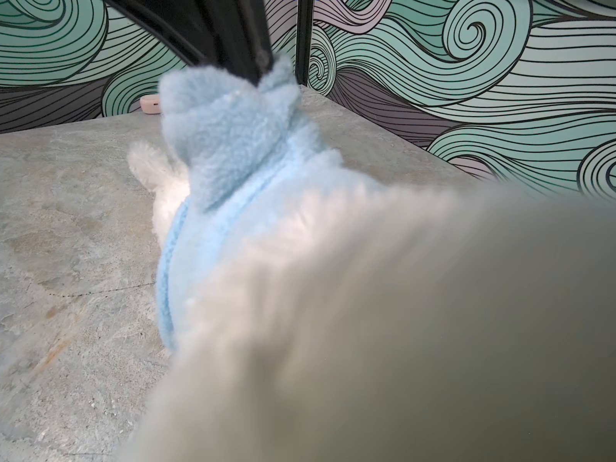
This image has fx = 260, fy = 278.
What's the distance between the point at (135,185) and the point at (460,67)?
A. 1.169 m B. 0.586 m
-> B
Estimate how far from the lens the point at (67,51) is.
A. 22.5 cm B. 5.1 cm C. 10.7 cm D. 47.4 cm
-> D
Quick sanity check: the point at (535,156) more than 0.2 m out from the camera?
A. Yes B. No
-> A
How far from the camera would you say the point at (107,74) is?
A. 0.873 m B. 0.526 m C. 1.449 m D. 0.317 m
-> B
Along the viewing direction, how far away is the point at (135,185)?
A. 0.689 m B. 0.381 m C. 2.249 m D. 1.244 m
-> B
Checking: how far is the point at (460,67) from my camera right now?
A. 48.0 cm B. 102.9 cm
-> A
